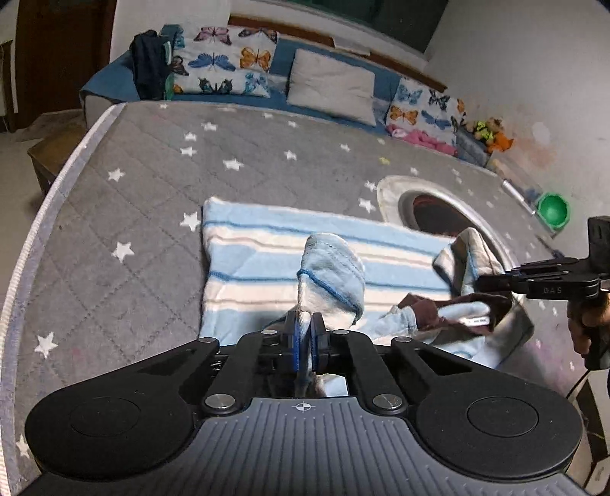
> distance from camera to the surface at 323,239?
204 millimetres
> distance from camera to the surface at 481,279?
281 millimetres
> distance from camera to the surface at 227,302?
220 millimetres
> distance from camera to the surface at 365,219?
377 millimetres
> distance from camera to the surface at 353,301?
181 millimetres
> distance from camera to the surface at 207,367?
80 millimetres
